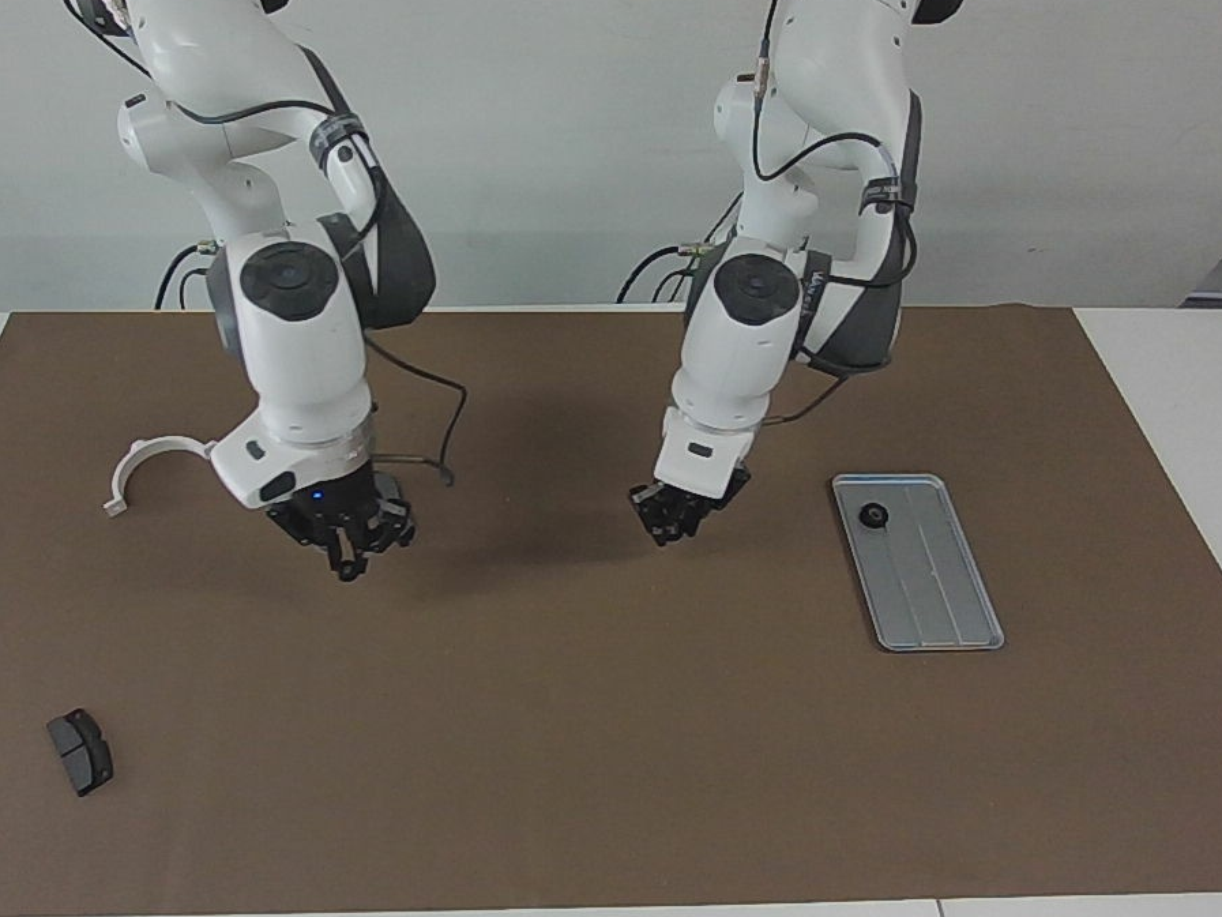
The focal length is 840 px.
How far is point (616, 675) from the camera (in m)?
0.917
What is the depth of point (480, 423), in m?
1.122
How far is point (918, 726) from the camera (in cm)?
88.9
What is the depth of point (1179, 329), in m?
1.253
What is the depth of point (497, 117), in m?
1.675
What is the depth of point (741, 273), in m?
0.731
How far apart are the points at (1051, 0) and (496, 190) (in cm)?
109.2
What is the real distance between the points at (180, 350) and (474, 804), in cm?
75.5
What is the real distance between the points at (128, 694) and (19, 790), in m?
0.128
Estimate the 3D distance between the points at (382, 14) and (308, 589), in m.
1.089
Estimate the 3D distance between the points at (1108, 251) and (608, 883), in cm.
204.0
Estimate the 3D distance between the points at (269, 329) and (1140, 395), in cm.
119.2
